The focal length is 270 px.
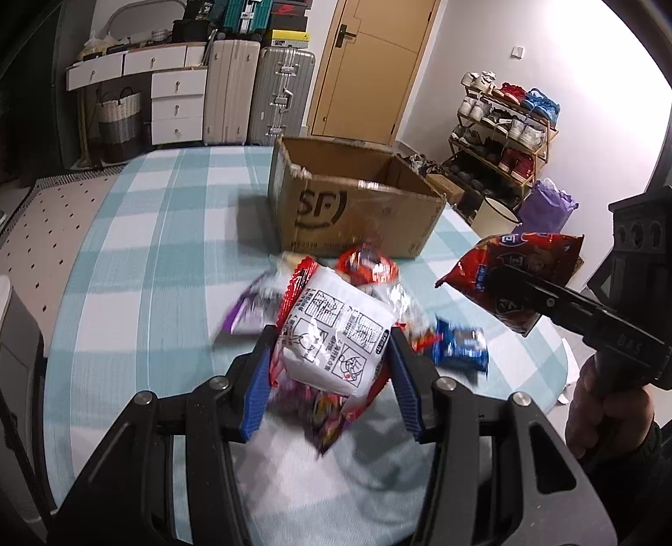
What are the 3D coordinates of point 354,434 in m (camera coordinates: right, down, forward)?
(0.015, 0.134, 0.190)

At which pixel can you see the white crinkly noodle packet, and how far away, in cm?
[336,334], 10.7 cm

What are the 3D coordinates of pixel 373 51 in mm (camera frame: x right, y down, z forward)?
(337, -1900, 1677)

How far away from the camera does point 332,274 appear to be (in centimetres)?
12.6

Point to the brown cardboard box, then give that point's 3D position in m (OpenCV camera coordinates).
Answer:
(353, 218), at (0.020, -0.062, 0.296)

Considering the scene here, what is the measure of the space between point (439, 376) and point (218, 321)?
21.0 cm

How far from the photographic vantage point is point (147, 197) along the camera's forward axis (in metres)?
0.335

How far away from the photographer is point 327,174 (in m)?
0.408

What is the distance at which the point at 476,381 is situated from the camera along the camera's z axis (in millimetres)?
251

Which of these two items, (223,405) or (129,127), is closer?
(223,405)

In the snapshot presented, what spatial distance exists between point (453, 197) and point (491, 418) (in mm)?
1665

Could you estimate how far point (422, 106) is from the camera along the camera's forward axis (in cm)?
209.6

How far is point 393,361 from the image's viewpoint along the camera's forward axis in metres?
0.106

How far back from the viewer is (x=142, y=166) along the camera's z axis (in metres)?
0.398

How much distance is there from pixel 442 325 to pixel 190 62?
1748 millimetres

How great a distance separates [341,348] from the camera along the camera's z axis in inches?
4.12

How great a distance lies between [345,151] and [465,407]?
0.394 meters

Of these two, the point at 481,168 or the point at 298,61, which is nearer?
the point at 298,61

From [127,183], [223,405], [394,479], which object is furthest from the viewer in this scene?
[127,183]
